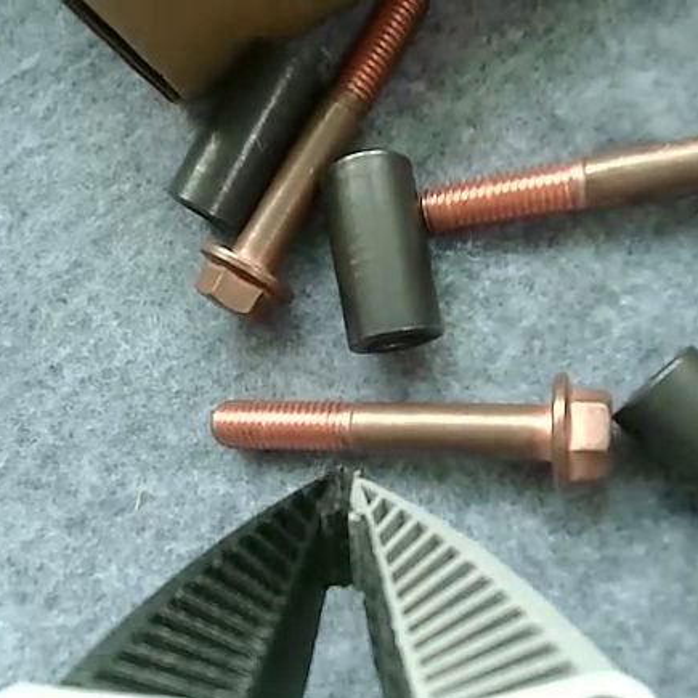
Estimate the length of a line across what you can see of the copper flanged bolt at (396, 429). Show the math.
True span ≈ 7.5 cm
Opposite edges: (212, 429), (610, 429)
Span in the image = 610 - 212 = 398 px
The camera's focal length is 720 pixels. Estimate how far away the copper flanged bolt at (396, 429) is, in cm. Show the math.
Depth = focal length · true span / span in the image = 720 · 7.5 / 398 = 13.6 cm
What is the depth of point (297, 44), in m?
0.155
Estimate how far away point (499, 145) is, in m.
0.143
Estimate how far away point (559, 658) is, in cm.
8.5
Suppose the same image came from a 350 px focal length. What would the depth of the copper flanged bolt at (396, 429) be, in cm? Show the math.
Depth = focal length · true span / span in the image = 350 · 7.5 / 398 = 6.6 cm
